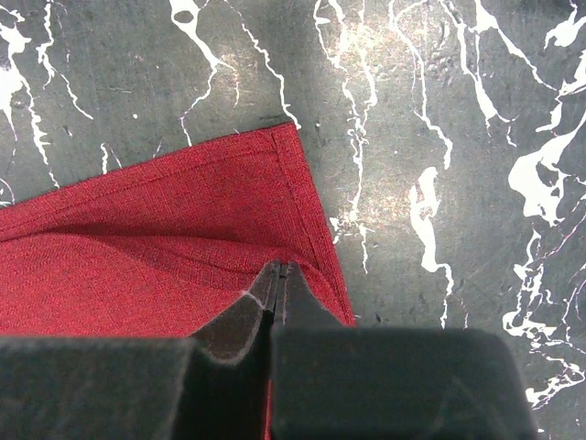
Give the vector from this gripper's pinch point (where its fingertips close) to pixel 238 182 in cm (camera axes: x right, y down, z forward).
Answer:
(-1.9, -3.5, 2.5)

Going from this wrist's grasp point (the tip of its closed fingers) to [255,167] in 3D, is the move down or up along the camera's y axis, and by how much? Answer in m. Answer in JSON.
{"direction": "up", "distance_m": 0.042}

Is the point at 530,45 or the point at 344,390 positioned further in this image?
the point at 530,45

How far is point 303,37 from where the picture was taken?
0.508 ft

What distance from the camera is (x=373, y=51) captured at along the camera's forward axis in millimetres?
157

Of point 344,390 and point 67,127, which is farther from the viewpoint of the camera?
point 67,127

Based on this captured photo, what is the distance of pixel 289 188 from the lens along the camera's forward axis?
175mm

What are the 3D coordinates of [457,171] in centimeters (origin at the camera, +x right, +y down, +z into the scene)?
(7.3, -2.1, 17.5)

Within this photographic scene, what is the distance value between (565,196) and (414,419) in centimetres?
19.2

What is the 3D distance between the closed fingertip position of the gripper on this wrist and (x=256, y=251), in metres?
0.036

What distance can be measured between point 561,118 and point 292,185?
119 mm

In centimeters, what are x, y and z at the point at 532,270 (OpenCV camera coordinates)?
(12.0, 2.5, 19.4)

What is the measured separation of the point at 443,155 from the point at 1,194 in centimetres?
19.6

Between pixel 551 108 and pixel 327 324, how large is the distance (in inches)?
5.81

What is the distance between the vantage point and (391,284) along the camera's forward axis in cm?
19.6

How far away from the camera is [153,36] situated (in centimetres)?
15.4

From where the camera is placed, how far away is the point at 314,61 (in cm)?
15.8

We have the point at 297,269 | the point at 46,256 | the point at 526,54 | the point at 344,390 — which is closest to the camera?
the point at 344,390

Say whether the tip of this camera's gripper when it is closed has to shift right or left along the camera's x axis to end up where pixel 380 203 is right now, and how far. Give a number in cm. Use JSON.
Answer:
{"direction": "right", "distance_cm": 4.5}

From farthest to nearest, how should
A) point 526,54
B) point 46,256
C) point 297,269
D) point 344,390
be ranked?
1. point 46,256
2. point 526,54
3. point 297,269
4. point 344,390

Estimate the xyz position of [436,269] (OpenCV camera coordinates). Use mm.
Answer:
(71, 24, 193)

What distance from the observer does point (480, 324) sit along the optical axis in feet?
0.673

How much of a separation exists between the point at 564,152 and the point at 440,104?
6.2 cm

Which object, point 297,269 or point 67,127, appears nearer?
point 297,269

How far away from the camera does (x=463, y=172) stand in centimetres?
17.5

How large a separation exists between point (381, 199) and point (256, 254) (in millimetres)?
62

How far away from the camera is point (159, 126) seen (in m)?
0.167
